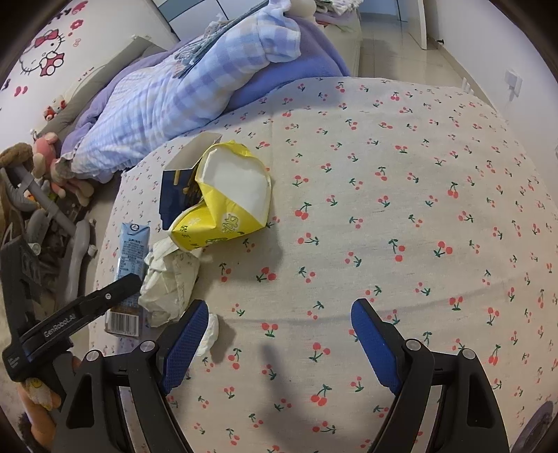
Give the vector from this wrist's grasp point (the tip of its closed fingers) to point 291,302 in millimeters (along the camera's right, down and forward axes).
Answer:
(7, 8, 36)

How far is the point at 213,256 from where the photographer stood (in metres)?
0.204

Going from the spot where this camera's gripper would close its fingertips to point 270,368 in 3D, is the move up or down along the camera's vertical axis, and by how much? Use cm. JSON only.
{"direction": "down", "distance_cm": 6.0}

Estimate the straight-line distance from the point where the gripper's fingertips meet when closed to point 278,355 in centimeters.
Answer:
5.4

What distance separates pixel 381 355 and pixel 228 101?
37.0cm

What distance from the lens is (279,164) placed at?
0.733 feet

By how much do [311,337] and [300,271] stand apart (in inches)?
2.11

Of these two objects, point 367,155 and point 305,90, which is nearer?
point 367,155

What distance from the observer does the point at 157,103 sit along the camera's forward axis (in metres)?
0.326

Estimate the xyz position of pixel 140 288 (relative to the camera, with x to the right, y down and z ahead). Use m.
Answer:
(-0.132, 0.041, 0.168)

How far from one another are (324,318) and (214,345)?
0.323ft

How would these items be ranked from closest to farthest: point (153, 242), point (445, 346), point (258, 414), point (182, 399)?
point (445, 346), point (258, 414), point (182, 399), point (153, 242)

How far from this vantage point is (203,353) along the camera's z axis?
153 mm

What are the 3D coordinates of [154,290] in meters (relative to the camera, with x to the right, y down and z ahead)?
(-0.110, 0.039, 0.162)

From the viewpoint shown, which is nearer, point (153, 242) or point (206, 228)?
point (206, 228)

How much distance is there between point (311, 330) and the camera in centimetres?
15.2

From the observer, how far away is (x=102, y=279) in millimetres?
275

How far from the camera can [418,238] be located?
152mm

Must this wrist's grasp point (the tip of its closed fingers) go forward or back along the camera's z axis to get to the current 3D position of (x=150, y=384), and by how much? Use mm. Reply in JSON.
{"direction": "back", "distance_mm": 79}

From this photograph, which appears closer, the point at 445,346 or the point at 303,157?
the point at 445,346

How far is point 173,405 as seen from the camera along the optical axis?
0.155 m

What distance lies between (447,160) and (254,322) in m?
0.252

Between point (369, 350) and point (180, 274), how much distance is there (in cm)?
16.1

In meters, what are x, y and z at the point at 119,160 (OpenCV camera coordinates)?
(-0.554, -0.291, 0.542)

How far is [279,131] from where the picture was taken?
0.809 ft

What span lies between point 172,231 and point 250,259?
0.074 m

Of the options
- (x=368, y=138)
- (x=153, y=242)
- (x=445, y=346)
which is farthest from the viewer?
(x=153, y=242)
